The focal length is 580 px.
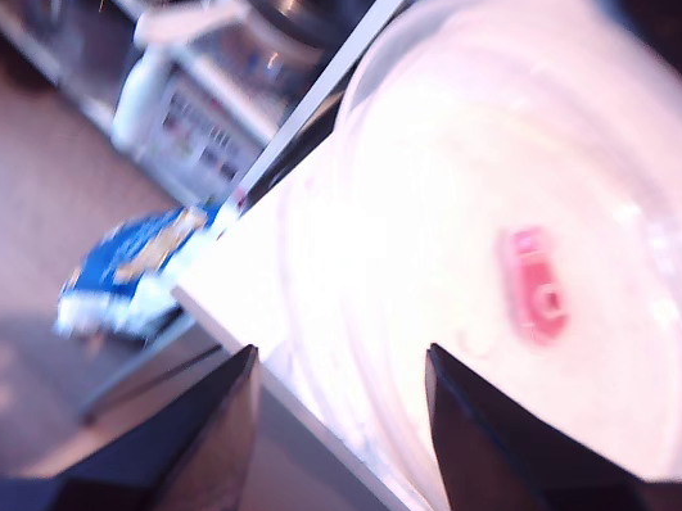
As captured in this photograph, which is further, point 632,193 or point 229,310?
point 632,193

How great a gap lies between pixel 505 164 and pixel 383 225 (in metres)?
0.10

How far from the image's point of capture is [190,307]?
233 millimetres

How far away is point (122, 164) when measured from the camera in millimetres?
1035

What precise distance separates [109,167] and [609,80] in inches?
33.57

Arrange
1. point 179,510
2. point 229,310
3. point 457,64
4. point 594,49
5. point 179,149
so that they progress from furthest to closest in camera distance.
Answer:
point 179,149
point 594,49
point 457,64
point 229,310
point 179,510

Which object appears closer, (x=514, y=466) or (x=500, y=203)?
(x=514, y=466)

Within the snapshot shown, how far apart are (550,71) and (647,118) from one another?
0.305ft

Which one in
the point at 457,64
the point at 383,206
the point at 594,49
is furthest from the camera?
the point at 594,49

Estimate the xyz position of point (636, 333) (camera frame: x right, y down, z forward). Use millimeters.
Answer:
(168, 44, 339)

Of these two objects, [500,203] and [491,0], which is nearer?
[500,203]

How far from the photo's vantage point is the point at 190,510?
0.09m

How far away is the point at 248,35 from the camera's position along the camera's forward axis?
661 millimetres

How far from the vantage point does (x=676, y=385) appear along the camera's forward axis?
0.34 m

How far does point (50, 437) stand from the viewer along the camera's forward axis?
847 mm

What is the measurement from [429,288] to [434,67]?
0.14 meters

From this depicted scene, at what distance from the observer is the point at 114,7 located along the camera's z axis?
2.523ft

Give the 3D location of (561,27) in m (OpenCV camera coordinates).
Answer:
(0.159, -0.165, 0.421)

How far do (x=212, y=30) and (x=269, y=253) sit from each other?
48.6 cm

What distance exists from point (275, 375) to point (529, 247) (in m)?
0.17

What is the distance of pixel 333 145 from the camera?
284 millimetres

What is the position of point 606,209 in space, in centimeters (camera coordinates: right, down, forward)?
(16.5, -2.9, 36.6)

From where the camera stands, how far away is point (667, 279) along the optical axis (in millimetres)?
370
